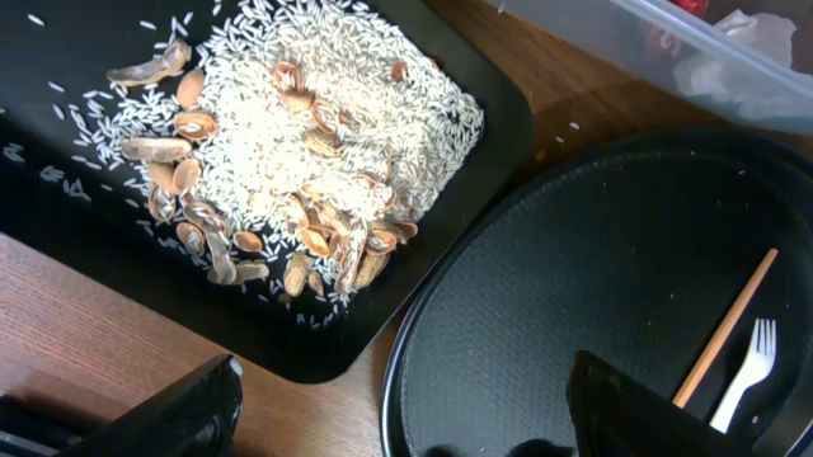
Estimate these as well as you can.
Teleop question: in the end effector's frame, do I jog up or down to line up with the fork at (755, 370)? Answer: down
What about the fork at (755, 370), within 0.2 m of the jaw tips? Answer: no
